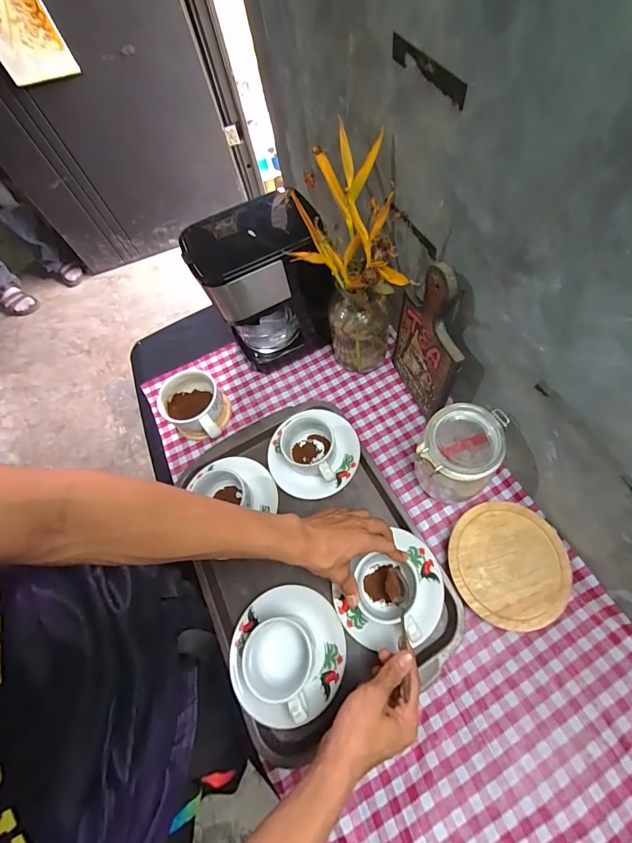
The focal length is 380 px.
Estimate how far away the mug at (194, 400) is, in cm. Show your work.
Edge pixels: (156, 404), (230, 404)
True span: about 12.7 cm
Span in the image = 230 - 156 = 74 px
Depth = focal length * true span / span in the image = 380 * 12.7 / 74 = 65.2 cm
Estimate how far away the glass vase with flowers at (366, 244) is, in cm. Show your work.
Edge pixels: (339, 122), (382, 361)
True span: about 38.0 cm
Span in the image = sqrt((382 - 339)^2 + (361 - 122)^2) = 243 px
Depth = focal length * true span / span in the image = 380 * 38.0 / 243 = 59.4 cm
